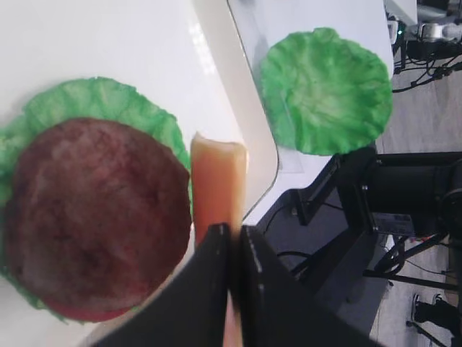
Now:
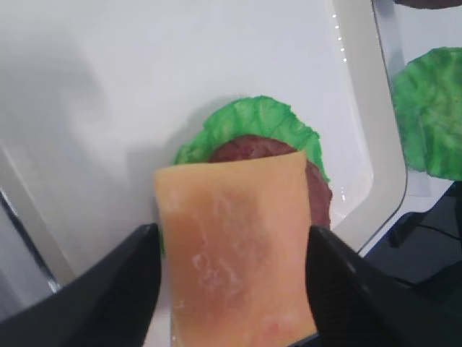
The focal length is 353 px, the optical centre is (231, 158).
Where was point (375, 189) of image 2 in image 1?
[251, 170]
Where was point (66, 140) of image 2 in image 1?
out of view
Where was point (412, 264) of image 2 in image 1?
[322, 242]
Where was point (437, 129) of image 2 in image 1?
[303, 109]
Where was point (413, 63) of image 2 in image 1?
[275, 47]
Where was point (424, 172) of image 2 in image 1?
[297, 150]
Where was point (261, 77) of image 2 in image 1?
[109, 59]
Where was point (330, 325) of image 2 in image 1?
on the gripper
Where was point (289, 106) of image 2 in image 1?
[134, 88]
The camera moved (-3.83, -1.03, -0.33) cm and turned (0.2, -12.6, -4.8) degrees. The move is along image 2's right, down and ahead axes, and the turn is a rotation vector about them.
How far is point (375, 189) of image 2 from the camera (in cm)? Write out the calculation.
In image 1: (251, 170)
Lens distortion: small
Without the rotation = (251, 170) rotated by (-0.2, 12.6, 4.8) degrees = (330, 177)
Shift in x = 330 - 375 = -45 px
Pixels from centre = 330 - 231 = 99 px
Depth = (focal length * move right - pixels from centre * move ahead) / shift = (353 * (-3.83) - 99 * (-0.33)) / (-45) = (-1351.99 - (-32.67)) / (-45) = -1319.32 / (-45) = 29.3 cm
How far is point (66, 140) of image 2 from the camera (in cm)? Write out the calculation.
In image 1: out of view, so can't triangulate
Estimated depth ~ 15.8 cm
